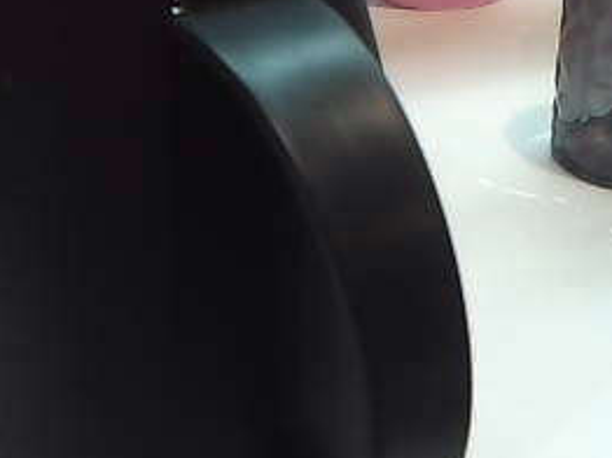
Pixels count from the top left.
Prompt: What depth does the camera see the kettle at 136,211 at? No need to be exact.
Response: 210 millimeters

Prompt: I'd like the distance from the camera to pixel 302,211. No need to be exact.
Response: 178 millimeters

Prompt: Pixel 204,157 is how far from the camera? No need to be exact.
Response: 207 millimeters

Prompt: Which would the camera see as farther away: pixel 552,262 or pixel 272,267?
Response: Pixel 552,262

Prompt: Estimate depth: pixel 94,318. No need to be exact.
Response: 220 millimeters

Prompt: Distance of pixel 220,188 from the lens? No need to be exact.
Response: 209 millimeters

